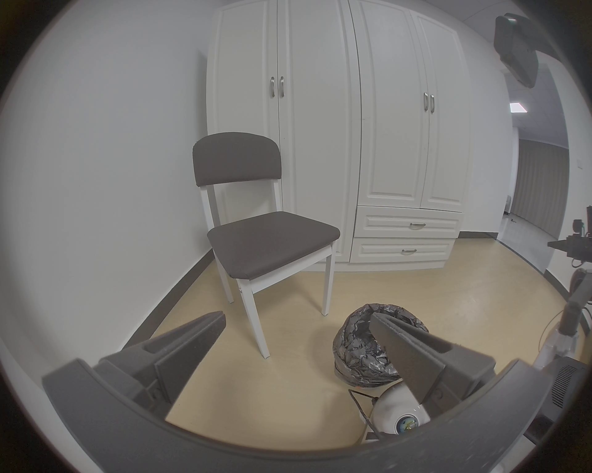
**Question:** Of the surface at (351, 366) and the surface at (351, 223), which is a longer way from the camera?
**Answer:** surface at (351, 223)

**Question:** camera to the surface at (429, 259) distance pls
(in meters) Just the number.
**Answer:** 0.918

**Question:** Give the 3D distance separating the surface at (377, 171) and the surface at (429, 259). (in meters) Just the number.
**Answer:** 0.752

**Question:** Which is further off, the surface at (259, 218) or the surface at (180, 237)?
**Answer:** surface at (180, 237)

